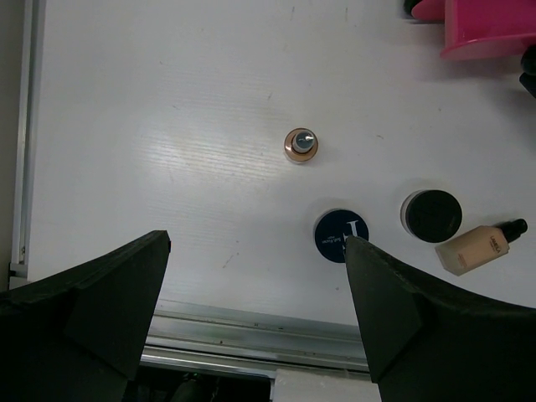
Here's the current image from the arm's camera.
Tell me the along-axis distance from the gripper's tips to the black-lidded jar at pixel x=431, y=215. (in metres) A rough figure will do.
0.15 m
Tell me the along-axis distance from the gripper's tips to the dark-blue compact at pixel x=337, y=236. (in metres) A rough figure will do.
0.13 m
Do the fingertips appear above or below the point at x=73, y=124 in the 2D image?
below
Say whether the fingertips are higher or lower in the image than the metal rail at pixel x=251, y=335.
higher
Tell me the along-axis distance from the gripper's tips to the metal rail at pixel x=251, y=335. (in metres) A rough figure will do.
0.06 m
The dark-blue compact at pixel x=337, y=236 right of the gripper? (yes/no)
yes
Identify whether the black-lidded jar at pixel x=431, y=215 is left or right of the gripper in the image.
right
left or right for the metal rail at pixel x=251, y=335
left
